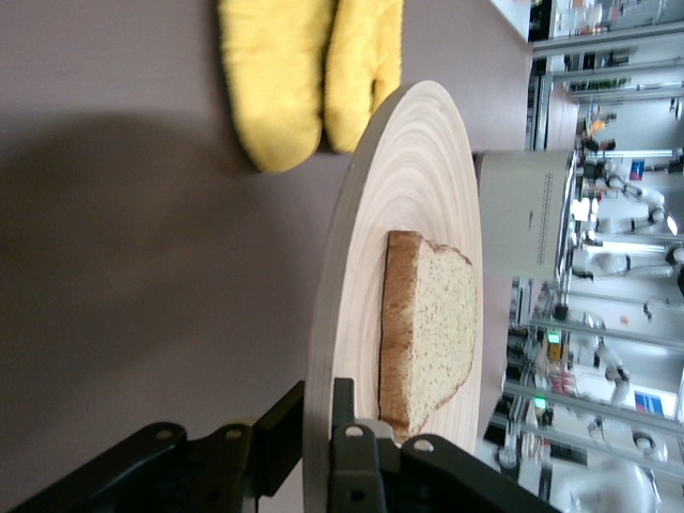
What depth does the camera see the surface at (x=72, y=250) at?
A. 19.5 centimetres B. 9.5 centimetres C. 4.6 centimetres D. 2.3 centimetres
A. 19.5 centimetres
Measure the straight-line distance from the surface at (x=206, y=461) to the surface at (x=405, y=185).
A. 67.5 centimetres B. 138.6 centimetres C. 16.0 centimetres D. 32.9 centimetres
C. 16.0 centimetres
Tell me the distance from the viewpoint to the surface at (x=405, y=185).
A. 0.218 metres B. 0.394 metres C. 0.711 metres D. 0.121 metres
A. 0.218 metres
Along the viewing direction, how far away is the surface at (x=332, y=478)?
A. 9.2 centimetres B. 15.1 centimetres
A. 9.2 centimetres
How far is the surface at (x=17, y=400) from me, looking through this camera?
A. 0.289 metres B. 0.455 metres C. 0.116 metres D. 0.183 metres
D. 0.183 metres
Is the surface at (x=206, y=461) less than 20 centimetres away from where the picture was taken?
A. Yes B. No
A. Yes
